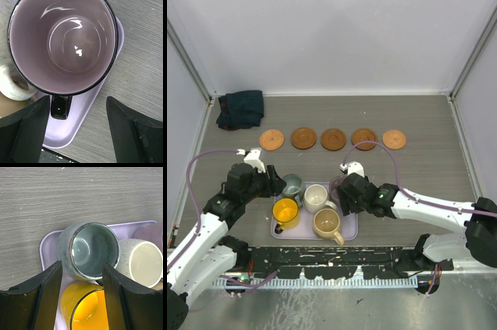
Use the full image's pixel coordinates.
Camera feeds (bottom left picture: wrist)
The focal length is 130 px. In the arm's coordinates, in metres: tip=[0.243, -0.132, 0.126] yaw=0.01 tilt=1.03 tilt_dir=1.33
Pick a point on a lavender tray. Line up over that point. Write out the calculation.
Lavender tray: pixel (48, 248)
Spot straight below the gripper: (74, 263)
Error right in the picture ≈ -0.023 m
Error up in the picture ≈ 0.026 m
Picture right, in the arm's axes = (cos(yaw), sin(yaw)) = (cos(0.01), sin(0.01)) = (1.000, 0.010)
Picture up, in the arm's axes = (-sin(yaw), cos(yaw)) = (-0.010, 1.000)
Move = error right · picture right + error up · picture up = -0.023 · (1.000, 0.010) + 0.026 · (-0.010, 1.000) = (-0.023, 0.026) m
New position = tip + move = (0.243, -0.132) + (-0.023, 0.026) = (0.220, -0.106) m
Distance to move = √((-0.023)² + 0.026²) = 0.035 m
Already lined up (within 0.02 m)? 0.035 ≥ 0.02, so no
